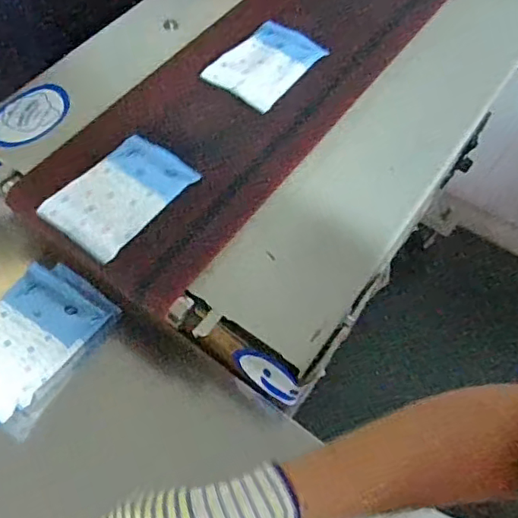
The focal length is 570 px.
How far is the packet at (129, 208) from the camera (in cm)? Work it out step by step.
Endpoints: (70, 240), (167, 149)
True size ≈ 12.4 cm
Apparent size = √((167 − 70)² + (240 − 149)²) = 133 px
Distance = focal length × true size ÷ apparent size = 570 × 12.4 ÷ 133 = 53.1 cm
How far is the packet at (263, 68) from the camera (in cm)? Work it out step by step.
Endpoints: (199, 76), (328, 51)
True size ≈ 14.8 cm
Apparent size = √((328 − 199)² + (76 − 51)²) = 131 px
Distance = focal length × true size ÷ apparent size = 570 × 14.8 ÷ 131 = 64.4 cm
